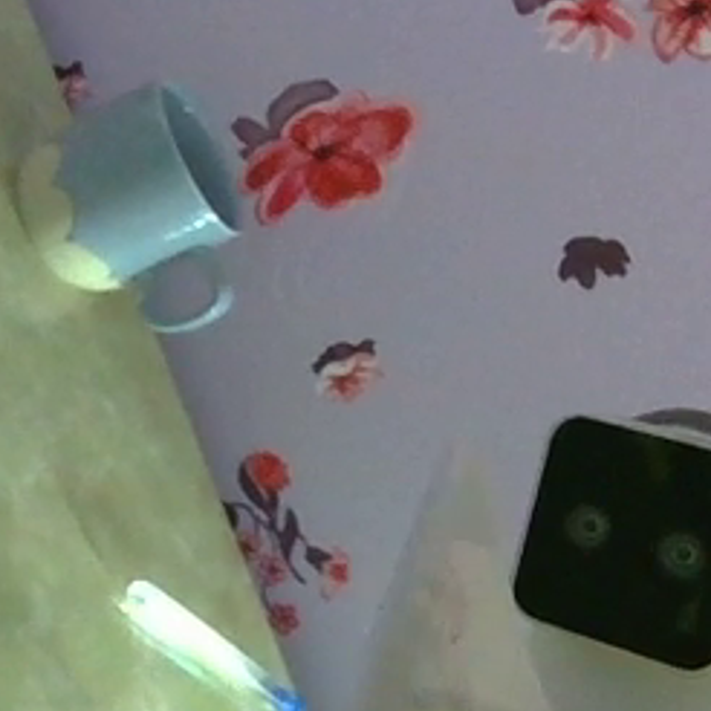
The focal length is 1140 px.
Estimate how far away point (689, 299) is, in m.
0.675
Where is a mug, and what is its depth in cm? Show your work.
Position in the image: (131, 195)
Edges: (81, 112), (205, 325)
Size in the image = √((205 - 81)² + (325 - 112)²) = 246 px
Real size ≈ 12.6 cm
Distance = focal length · real size / size in the image = 1140 · 12.6 / 246 = 58.4 cm
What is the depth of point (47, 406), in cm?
53.6
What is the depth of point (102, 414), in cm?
58.6
